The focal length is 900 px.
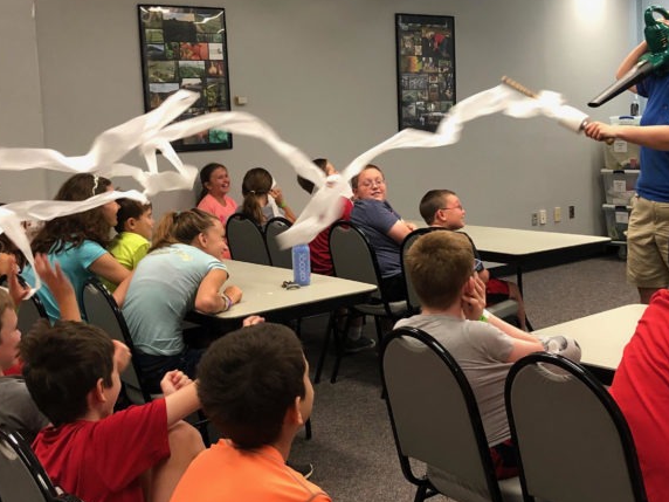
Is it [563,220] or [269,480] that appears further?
[563,220]

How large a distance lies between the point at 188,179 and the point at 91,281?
959mm

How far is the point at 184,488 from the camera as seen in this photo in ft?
5.17

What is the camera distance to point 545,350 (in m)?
2.44

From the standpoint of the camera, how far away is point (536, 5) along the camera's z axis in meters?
8.31

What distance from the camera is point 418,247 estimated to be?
2.45 metres

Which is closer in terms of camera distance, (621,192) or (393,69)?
(393,69)

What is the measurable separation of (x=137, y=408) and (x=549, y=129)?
23.5 ft

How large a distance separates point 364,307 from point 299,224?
1973 mm

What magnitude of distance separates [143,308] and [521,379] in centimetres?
184

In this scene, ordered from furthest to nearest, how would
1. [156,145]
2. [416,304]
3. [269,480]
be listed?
[416,304]
[156,145]
[269,480]

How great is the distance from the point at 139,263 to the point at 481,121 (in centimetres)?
501

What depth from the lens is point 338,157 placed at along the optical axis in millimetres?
7064

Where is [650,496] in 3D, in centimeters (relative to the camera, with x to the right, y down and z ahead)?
(68, 53, 196)

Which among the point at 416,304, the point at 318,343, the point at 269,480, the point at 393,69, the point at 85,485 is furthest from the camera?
the point at 393,69

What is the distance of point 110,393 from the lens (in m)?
2.08

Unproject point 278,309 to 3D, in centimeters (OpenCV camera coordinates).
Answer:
(-22, 23, 367)

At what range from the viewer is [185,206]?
631 cm

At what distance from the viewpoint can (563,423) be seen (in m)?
1.99

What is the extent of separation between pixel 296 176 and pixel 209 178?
1094 millimetres

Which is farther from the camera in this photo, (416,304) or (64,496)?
(416,304)

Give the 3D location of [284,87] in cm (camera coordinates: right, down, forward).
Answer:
(-37, -123, 671)

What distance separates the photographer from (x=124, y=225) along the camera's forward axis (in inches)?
161
